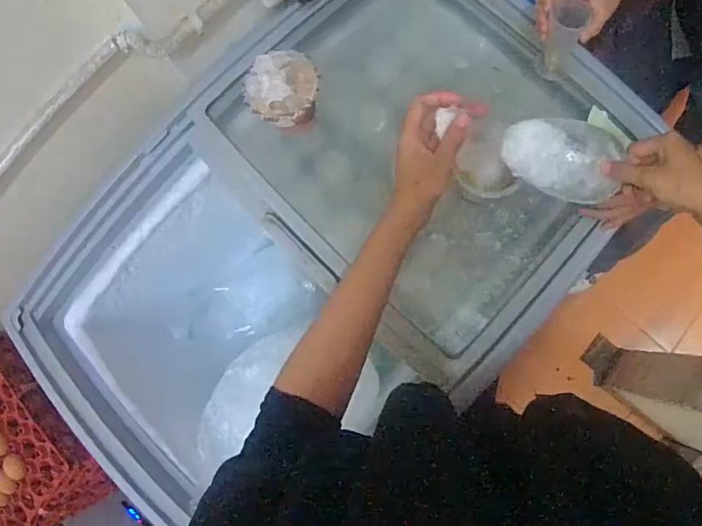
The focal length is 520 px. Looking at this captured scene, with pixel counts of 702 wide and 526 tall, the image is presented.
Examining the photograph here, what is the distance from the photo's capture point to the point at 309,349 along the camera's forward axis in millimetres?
459

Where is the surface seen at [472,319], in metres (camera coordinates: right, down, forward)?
(0.149, 0.072, 0.632)

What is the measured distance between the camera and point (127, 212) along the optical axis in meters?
0.72

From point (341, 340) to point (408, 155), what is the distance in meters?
0.19

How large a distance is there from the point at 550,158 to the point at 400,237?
0.18 m

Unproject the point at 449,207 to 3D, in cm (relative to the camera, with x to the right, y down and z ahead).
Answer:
(12.3, -7.0, 64.0)

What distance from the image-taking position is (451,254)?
637mm

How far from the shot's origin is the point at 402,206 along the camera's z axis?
50.1 centimetres

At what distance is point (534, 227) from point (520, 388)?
33.69 inches

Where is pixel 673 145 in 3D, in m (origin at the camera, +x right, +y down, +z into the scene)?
(0.297, -0.104, 0.405)

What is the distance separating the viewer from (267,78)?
56.0cm

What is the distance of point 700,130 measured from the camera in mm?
733

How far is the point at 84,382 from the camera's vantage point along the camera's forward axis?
0.69m

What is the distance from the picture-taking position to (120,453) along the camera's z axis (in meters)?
0.65

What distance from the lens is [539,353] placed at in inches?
54.21
